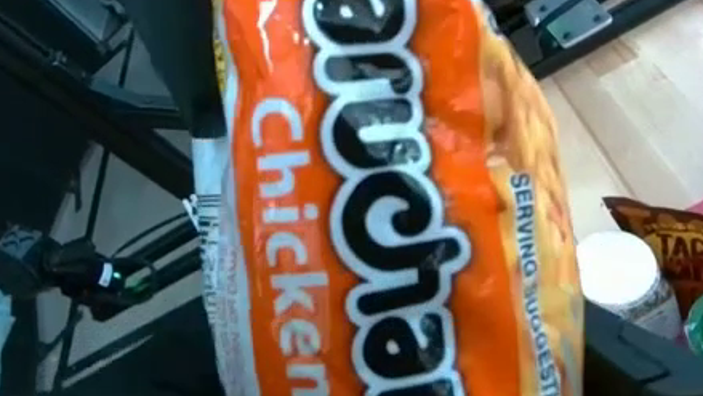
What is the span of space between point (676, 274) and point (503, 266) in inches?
12.84

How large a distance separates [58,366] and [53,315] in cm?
32.9

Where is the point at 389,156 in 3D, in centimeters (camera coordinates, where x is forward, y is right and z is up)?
(5.7, 0.4, 0.5)

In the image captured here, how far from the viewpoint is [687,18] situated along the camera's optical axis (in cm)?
47.7

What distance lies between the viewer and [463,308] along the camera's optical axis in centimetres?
5.8

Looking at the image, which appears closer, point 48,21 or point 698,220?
point 698,220

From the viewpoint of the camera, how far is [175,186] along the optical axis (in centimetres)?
55.5

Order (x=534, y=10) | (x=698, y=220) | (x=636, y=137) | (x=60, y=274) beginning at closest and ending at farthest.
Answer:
(x=698, y=220)
(x=636, y=137)
(x=534, y=10)
(x=60, y=274)

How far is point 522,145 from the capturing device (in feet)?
0.20

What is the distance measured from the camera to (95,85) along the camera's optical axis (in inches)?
18.00

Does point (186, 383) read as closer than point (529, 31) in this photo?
Yes

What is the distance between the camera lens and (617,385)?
0.208ft

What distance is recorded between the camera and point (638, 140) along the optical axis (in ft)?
1.45

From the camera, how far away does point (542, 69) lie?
520 mm

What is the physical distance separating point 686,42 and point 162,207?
2.31 m

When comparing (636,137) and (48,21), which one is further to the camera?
(48,21)

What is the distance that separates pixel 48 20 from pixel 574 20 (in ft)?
12.84

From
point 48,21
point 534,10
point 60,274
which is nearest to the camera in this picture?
point 534,10

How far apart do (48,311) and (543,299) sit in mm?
2896

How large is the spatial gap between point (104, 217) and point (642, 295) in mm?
2836

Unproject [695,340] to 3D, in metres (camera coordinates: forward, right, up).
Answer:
(0.255, 0.167, -0.069)

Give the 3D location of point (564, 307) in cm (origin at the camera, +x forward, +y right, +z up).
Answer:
(6.4, 2.6, -1.3)

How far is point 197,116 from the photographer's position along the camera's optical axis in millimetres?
66
